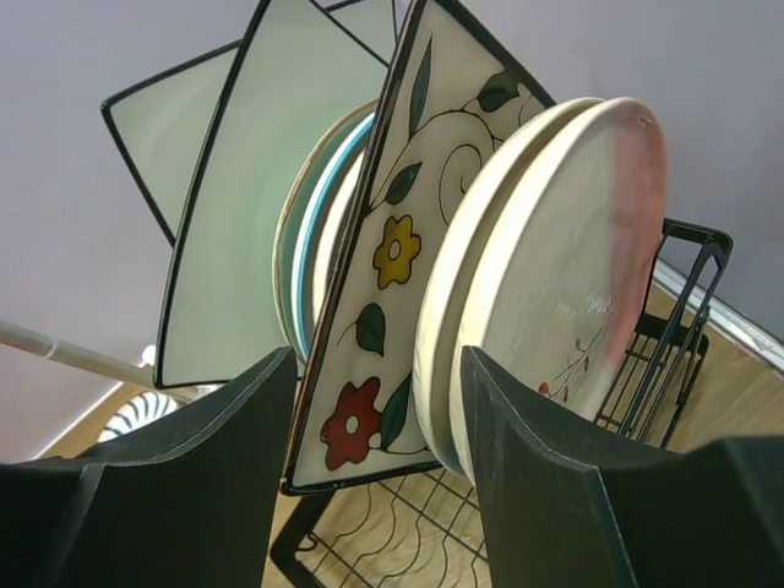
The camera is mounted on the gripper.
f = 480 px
Could you tell me how far to the left or right the floral plate near <458, 94> is from the fingers?
right: 3.5 centimetres
What is the remaining forward travel for the fingers to reach the floral plate near <458, 94>?
12.6 centimetres
